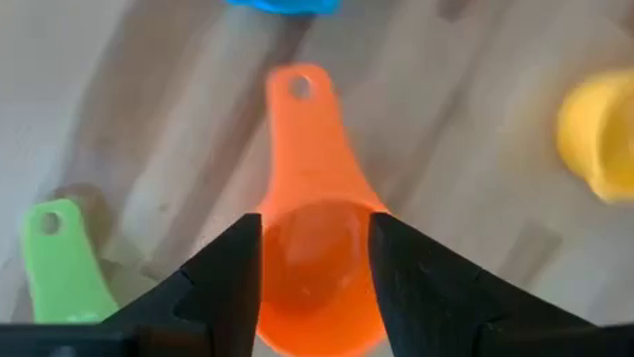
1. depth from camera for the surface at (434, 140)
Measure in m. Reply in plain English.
The distance from the camera to the surface at (434, 140) is 0.268 meters.
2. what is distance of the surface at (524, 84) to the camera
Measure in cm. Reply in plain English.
The camera is separated from the surface at (524, 84) by 27.2 centimeters.
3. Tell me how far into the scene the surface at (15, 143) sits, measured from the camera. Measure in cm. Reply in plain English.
Measured from the camera, the surface at (15, 143) is 21.4 centimeters away.
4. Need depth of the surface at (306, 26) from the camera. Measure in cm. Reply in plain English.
The surface at (306, 26) sits 23.4 centimeters from the camera.
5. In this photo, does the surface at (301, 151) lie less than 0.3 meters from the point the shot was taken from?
Yes.
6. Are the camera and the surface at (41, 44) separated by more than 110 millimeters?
Yes.
